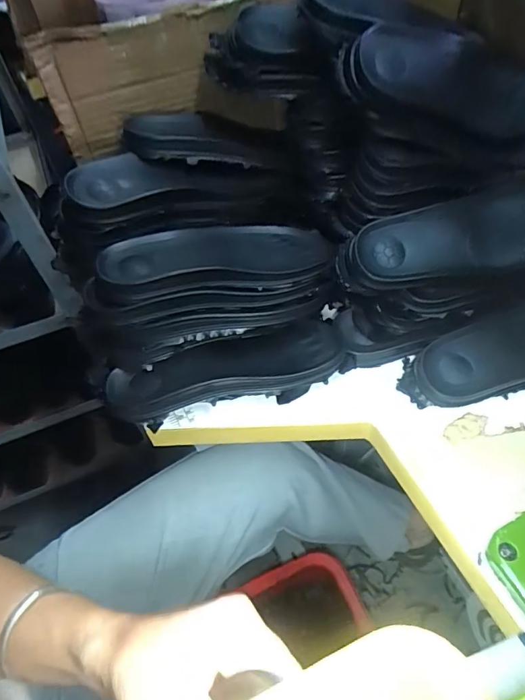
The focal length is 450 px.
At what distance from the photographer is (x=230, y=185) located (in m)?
0.51

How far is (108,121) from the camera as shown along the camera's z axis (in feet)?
1.80

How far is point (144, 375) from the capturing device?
445mm

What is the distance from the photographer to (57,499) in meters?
1.09

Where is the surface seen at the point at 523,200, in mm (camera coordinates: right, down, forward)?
(284, -161, 493)

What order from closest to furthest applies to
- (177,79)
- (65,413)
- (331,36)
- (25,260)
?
(331,36) → (177,79) → (25,260) → (65,413)

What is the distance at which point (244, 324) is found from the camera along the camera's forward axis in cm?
43.7

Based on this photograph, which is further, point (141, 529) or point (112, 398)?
point (141, 529)

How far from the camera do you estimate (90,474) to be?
3.644 feet

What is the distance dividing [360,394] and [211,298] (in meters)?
0.18

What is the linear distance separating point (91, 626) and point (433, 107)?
52.6 centimetres

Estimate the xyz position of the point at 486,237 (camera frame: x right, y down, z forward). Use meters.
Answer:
(0.234, -0.117, 0.474)

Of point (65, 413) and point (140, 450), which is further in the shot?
point (140, 450)

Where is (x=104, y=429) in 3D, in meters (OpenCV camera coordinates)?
(-0.384, 0.196, 1.096)

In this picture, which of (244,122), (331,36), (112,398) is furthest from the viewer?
(244,122)

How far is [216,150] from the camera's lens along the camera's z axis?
50.0cm

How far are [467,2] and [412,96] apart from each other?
0.20 metres

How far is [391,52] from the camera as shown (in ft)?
1.44

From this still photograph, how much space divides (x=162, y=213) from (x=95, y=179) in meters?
0.07

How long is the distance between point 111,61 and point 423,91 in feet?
1.09

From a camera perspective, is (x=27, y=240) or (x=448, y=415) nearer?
(x=448, y=415)

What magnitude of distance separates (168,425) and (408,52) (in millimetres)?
429

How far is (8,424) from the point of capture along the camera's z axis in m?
0.91
